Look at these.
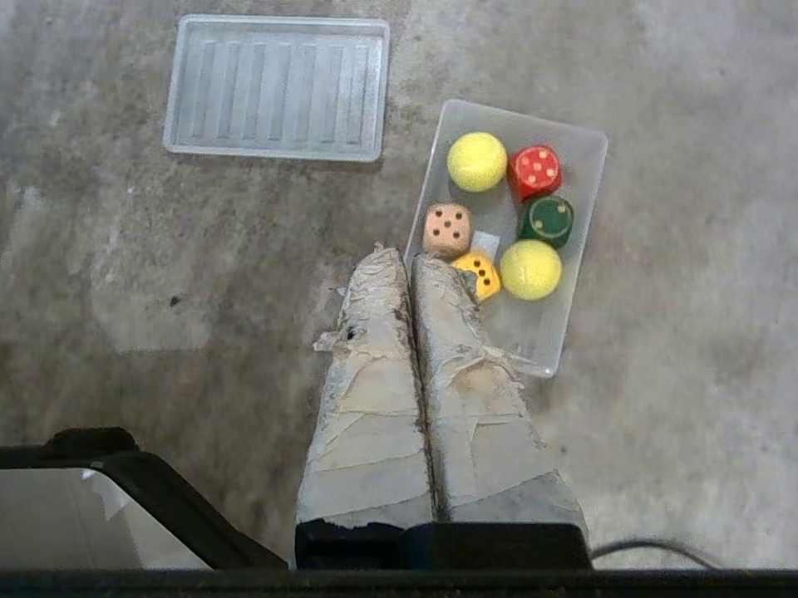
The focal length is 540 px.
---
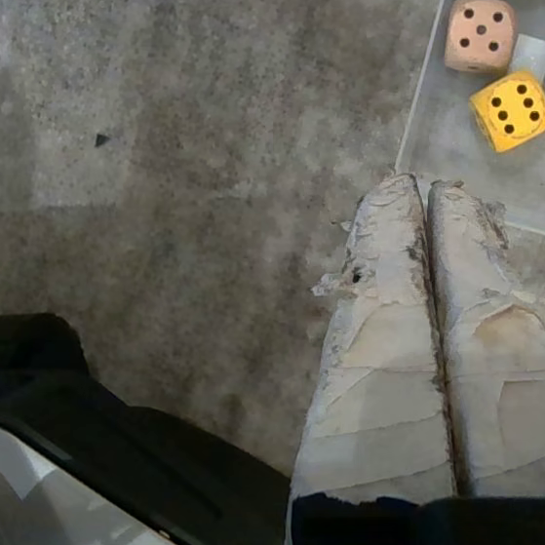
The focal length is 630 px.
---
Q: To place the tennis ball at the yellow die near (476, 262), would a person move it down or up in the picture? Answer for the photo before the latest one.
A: down
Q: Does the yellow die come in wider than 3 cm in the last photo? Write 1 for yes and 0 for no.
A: 1
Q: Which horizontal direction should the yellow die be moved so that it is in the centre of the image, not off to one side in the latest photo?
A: left
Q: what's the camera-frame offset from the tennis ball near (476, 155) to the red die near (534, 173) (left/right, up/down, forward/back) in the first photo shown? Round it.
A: right by 7 cm, down by 2 cm and forward by 0 cm
